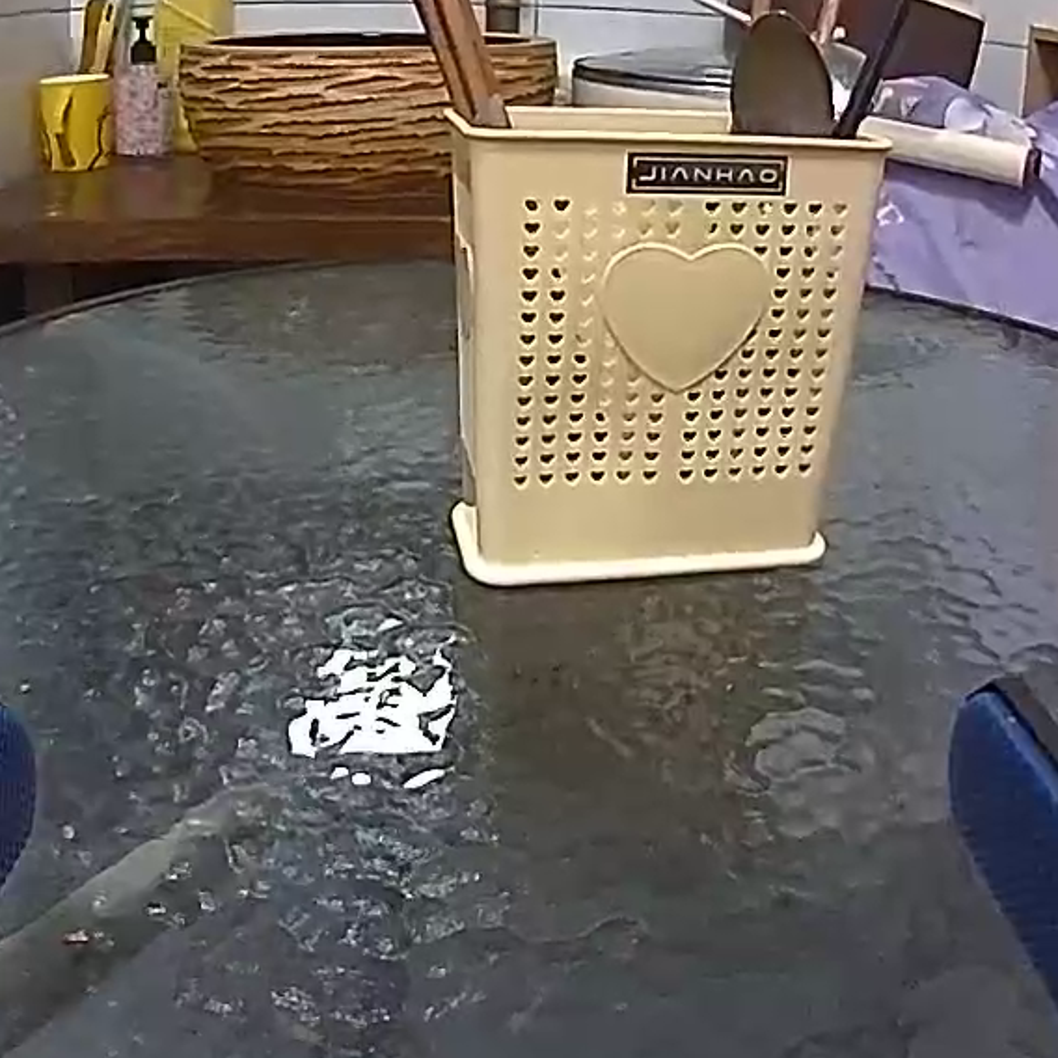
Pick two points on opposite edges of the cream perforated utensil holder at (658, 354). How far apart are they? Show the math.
Actual size ~ 13.6 cm
Edges: (459, 347), (854, 343)
Size in the image = sqrt((854 - 459)**2 + (347 - 343)**2) = 395 px
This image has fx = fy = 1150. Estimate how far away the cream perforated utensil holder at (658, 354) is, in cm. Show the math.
Distance = focal length * actual size / size in the image = 1150 * 13.6 / 395 = 39.6 cm
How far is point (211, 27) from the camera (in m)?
1.299
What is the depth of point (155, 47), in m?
1.253
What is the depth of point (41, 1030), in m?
0.199
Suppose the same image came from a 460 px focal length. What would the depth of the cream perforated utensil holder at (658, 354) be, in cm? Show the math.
Distance = focal length * actual size / size in the image = 460 * 13.6 / 395 = 15.8 cm
